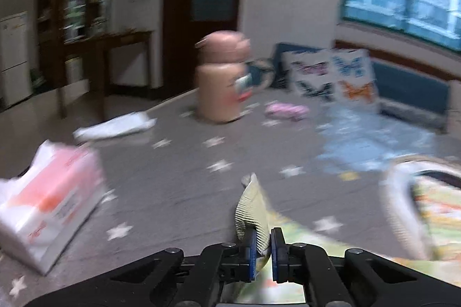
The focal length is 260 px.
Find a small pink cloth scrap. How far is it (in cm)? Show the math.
Pixel: (275, 109)
Opposite edges: (266, 108), (307, 114)
Span in the image = sqrt((307 - 266)^2 + (114 - 108)^2) = 41 px
Actual span ≈ 8.0 cm
Depth = focal length * actual span / span in the image = 260 * 8.0 / 41 = 50.7 cm
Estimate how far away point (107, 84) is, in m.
2.640
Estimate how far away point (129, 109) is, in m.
2.269
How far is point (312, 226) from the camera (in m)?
0.246
